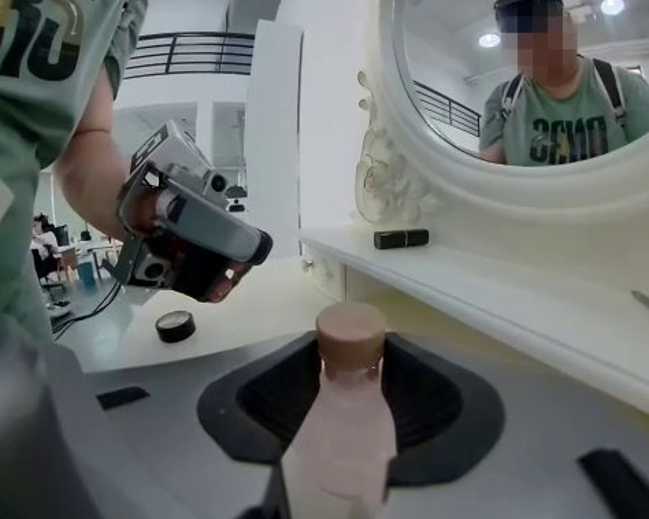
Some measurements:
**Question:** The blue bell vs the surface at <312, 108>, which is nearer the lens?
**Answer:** I can't find the blue bell in this picture.

